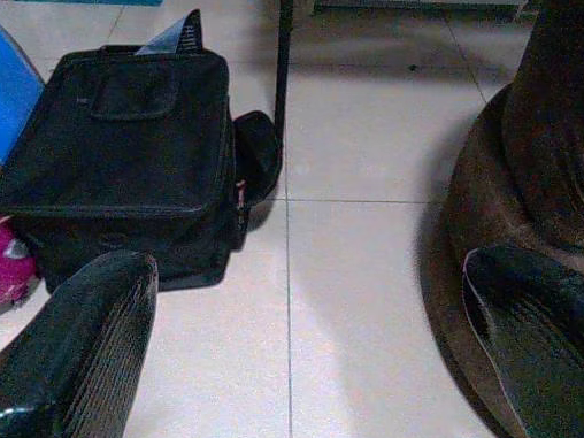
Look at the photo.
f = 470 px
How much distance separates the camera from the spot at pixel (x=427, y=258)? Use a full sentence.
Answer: The photo places the spot at pixel (x=427, y=258) at a depth of 93.7 cm.
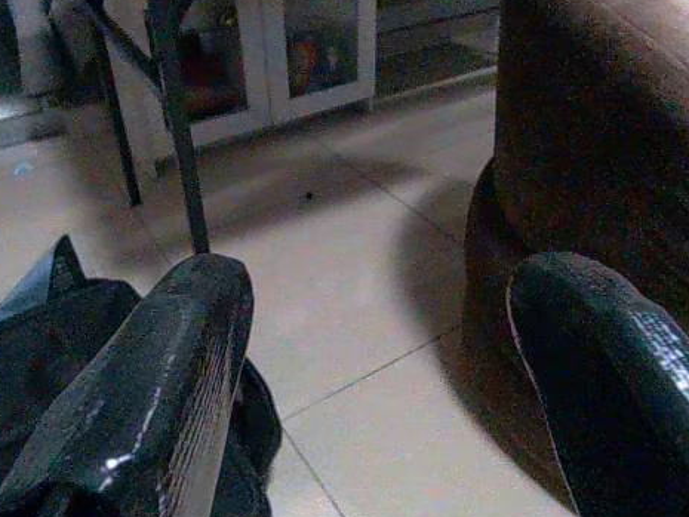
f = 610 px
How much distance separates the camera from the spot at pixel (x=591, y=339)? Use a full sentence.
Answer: The photo places the spot at pixel (x=591, y=339) at a depth of 7.5 cm.
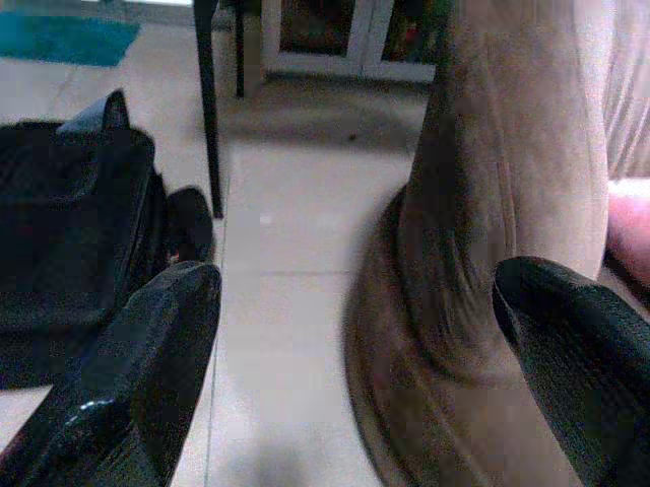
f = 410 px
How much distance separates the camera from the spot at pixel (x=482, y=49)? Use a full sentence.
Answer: The photo places the spot at pixel (x=482, y=49) at a depth of 36.2 cm.
